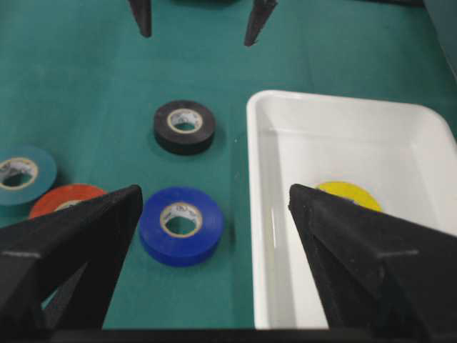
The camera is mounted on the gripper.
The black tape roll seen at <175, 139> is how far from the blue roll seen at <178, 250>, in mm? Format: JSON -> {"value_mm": 127}
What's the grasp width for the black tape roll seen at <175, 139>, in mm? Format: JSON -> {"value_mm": 62}
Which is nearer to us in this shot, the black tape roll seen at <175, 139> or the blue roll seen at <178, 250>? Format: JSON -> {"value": "blue roll"}
